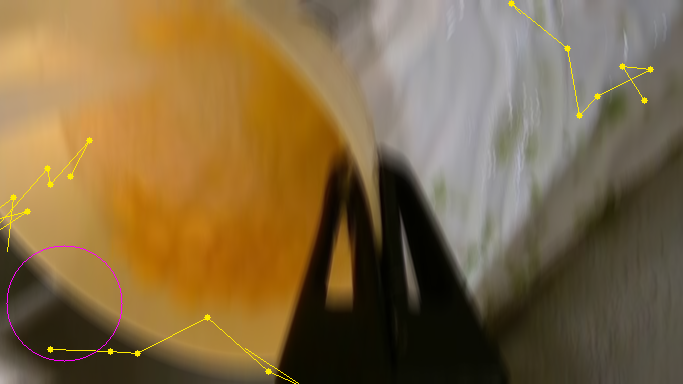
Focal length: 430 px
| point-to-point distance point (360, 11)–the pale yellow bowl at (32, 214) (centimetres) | 25.5 |
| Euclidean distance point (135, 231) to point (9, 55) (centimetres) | 8.5 |
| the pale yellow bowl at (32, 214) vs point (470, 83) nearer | pale yellow bowl at (32, 214) |
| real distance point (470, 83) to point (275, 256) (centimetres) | 21.9 |
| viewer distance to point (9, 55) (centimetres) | 14.7 |
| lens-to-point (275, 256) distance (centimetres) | 18.3 |
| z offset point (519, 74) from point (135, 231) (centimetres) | 11.8 |
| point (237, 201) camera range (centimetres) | 18.5 |
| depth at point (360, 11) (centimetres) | 32.6 |
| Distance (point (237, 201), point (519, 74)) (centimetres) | 23.3 |
